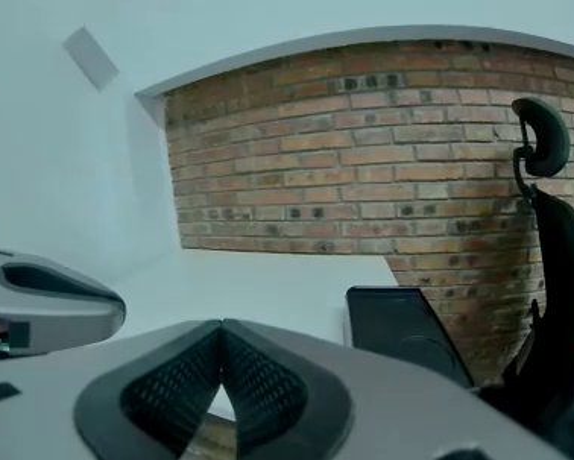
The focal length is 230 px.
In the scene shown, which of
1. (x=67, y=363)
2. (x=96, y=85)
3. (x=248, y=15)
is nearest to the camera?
(x=67, y=363)

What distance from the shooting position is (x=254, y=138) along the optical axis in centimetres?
76.3

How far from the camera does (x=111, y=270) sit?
626 millimetres

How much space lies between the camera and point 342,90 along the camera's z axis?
0.675 metres

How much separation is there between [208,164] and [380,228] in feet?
2.141

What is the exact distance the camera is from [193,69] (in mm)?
589

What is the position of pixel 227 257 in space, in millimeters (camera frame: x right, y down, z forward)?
(-220, 104, 832)

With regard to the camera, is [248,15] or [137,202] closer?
[248,15]

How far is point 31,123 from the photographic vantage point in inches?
15.02

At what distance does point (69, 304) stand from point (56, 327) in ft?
0.054

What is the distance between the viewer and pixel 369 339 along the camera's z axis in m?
0.318

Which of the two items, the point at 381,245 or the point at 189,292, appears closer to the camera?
the point at 189,292

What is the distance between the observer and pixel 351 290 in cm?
44.2

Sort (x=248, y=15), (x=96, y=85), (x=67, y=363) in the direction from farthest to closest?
(x=96, y=85)
(x=248, y=15)
(x=67, y=363)

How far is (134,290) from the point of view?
0.567 meters

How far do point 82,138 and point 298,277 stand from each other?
884 mm

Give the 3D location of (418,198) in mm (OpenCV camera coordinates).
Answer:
(425, -95, 720)

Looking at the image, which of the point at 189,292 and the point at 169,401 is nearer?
the point at 169,401

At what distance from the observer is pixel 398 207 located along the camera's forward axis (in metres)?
0.738

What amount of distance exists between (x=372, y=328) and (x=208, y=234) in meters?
0.718

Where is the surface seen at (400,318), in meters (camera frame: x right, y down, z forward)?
(0.183, 0.139, 0.357)

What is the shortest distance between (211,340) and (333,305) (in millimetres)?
468

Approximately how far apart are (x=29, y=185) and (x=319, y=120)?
953mm
